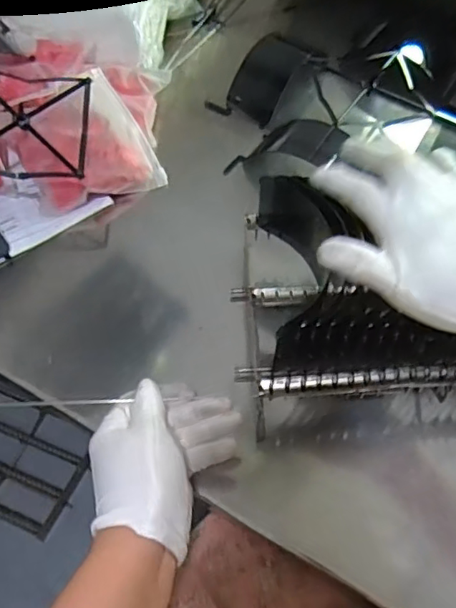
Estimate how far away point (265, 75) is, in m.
0.661
